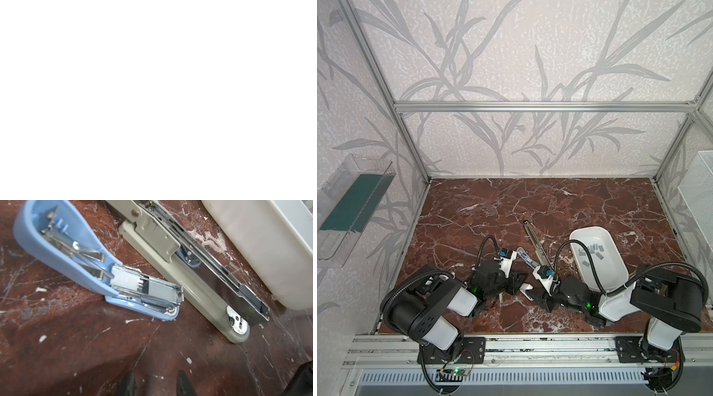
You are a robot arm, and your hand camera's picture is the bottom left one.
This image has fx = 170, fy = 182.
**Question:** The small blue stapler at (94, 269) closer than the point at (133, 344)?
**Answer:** yes

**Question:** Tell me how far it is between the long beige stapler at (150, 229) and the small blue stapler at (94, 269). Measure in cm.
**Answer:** My estimate is 6.1 centimetres.

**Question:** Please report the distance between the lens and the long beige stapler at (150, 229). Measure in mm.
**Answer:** 134 millimetres.

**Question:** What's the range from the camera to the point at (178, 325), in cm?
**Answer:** Roughly 14.3 centimetres from the viewpoint.

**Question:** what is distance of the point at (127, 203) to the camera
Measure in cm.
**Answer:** Around 12.6 centimetres.

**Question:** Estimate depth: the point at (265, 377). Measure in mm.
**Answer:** The point at (265, 377) sits about 174 millimetres away.

